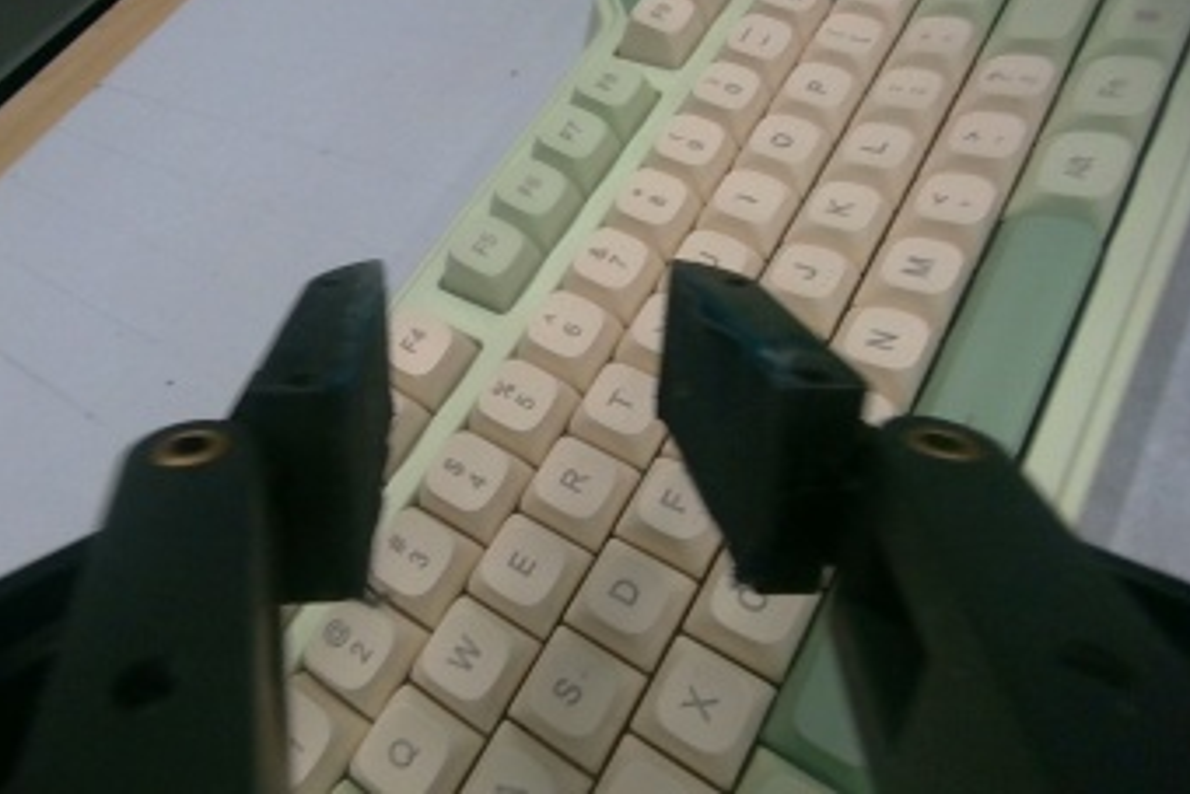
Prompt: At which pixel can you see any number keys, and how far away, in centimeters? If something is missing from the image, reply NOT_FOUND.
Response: <516, 403>, 15.4 centimetres

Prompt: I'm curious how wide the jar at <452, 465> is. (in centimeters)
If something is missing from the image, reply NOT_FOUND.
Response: NOT_FOUND

